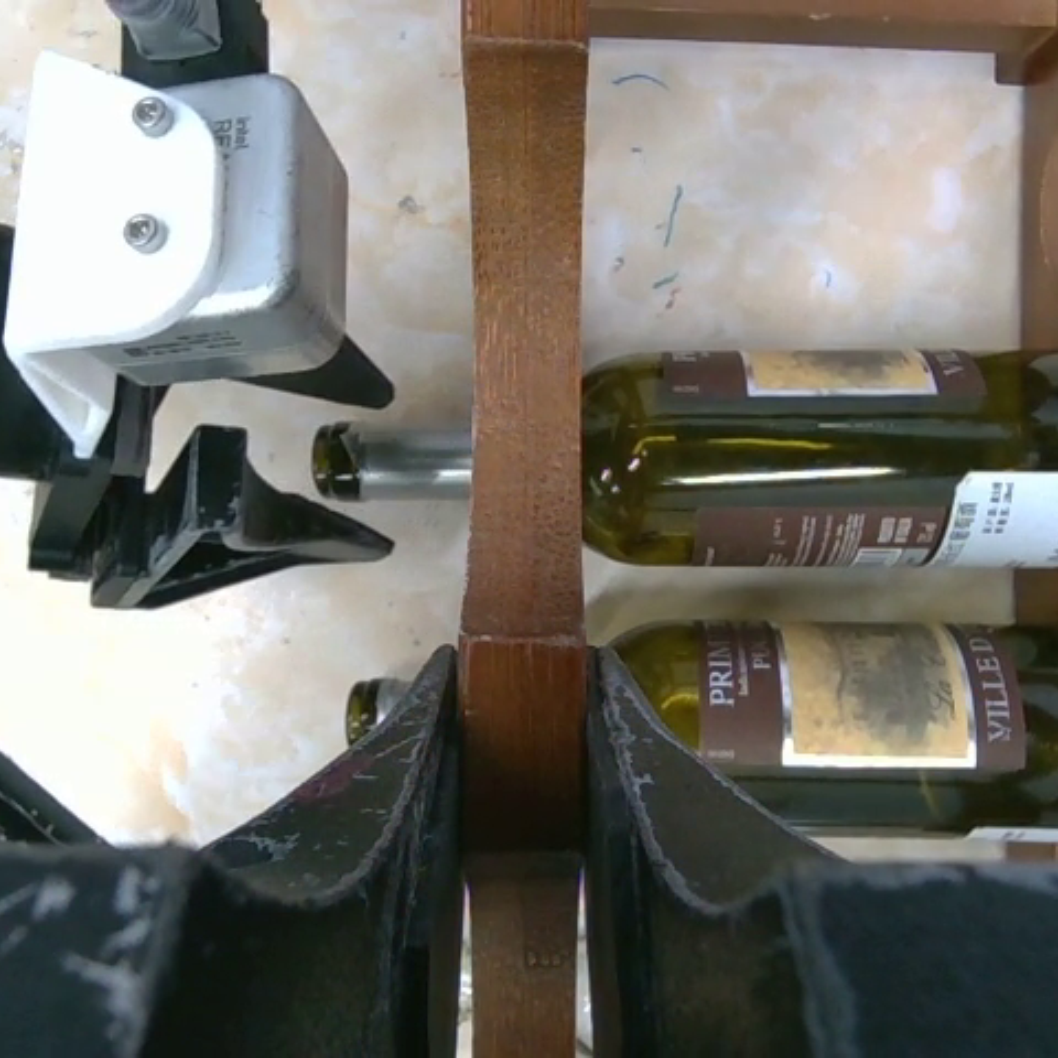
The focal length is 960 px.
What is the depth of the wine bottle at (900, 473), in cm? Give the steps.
Actual span: about 6.9 cm
Edges: (900, 351), (900, 565)
Apparent span = 565 - 351 = 214 px
Depth = focal length * actual span / apparent span = 960 * 6.9 / 214 = 31.0 cm
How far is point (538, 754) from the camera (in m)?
0.11
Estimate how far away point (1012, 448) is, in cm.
29.5
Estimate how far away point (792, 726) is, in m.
0.30
